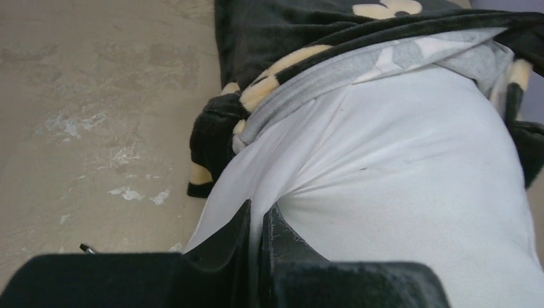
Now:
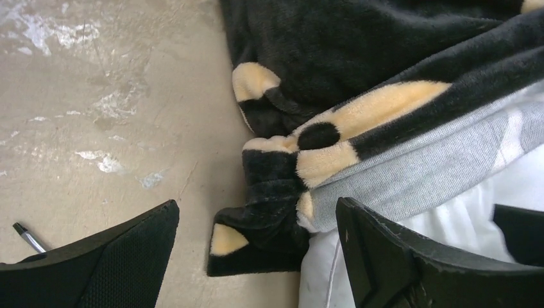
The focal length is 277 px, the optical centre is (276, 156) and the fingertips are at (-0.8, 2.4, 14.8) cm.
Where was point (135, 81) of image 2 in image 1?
[134, 137]
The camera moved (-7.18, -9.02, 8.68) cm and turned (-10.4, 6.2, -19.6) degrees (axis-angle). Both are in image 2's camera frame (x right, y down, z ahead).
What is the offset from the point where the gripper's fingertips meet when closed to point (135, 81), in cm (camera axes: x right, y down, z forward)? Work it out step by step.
Same point in image 1: (134, 137)
Lens distortion: small
With the camera's turn undone = (134, 137) rotated by (10.4, -6.2, 19.6) degrees = (112, 25)
Disparity in y = 25 - 81 = -56 px
Pixels from centre = 25 - 156 = -131 px
Depth = (focal length * move down - pixels from centre * move ahead) / disparity = (277 * (-9.02) - (-131) * 8.68) / (-56) = (-2498.54 - (-1137.08)) / (-56) = -1361.46 / (-56) = 24.3 cm
Right of the camera ≈ -12.6 cm
Down from the camera ≈ -6.7 cm
From the fingertips = (right, down, depth) - fingertips = (-12.6, -6.7, 24.3) - (-0.8, 2.4, 14.8) = (-11.8, -9.1, 9.5) cm
Would the fingertips close on that exact spot? no
